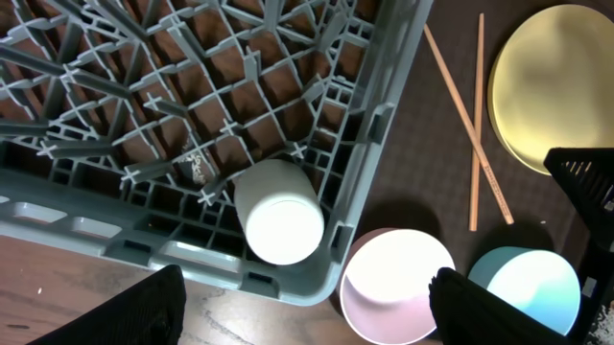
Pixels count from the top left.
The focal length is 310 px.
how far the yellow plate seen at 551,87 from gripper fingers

roughly 40.3 cm

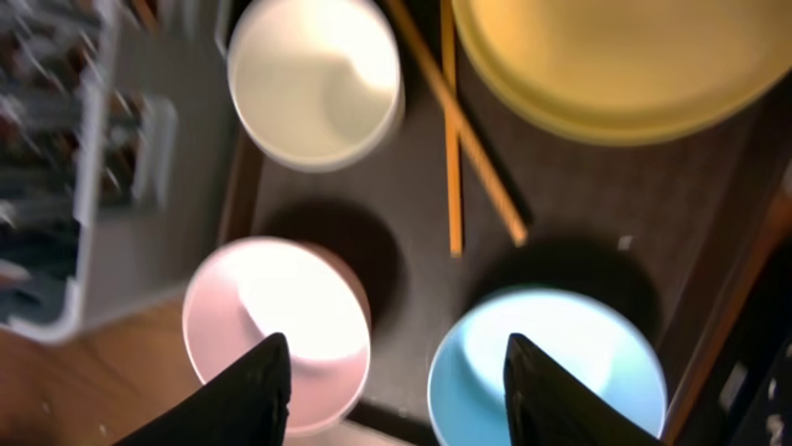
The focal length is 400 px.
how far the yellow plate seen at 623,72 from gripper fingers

roughly 21.6 cm

